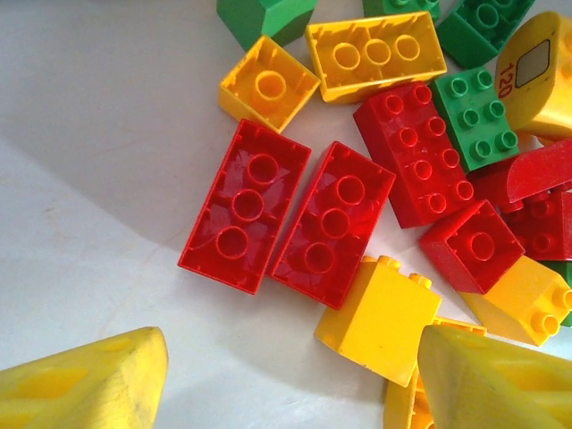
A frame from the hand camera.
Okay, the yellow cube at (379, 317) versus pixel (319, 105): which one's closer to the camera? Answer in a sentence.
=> Of the yellow cube at (379, 317) and pixel (319, 105), the camera is closer to the yellow cube at (379, 317).
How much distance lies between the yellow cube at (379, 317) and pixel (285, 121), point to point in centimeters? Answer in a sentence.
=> A straight line from the yellow cube at (379, 317) to pixel (285, 121) would be 8.6 centimetres long.
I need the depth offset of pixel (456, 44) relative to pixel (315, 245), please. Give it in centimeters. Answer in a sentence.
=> With pixel (315, 245) set to zero depth, pixel (456, 44) sits at 3.7 centimetres.
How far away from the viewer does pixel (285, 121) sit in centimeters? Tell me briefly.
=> The camera is separated from pixel (285, 121) by 14.4 centimetres.
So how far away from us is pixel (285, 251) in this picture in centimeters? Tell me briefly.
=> The camera is separated from pixel (285, 251) by 14.1 centimetres.
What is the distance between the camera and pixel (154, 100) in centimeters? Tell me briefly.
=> The distance from the camera to pixel (154, 100) is 15.7 centimetres.
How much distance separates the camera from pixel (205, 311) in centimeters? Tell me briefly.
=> The distance between the lens and pixel (205, 311) is 15.1 centimetres.
